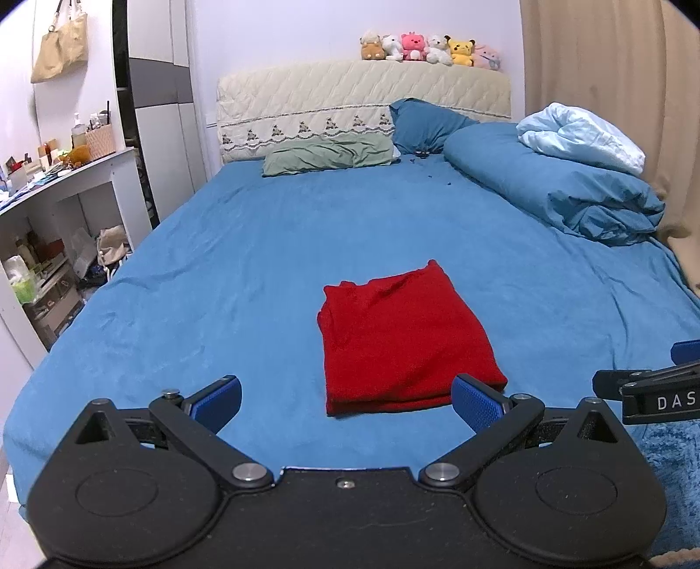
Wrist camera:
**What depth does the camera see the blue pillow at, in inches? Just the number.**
59.4

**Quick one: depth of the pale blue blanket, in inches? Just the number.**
25.8

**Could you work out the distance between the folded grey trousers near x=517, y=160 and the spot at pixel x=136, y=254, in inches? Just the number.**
folded grey trousers not found

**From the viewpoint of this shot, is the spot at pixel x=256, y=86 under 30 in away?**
no

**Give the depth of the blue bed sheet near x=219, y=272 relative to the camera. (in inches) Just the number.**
25.9

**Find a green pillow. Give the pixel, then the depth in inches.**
x=328, y=153, 54.6 in

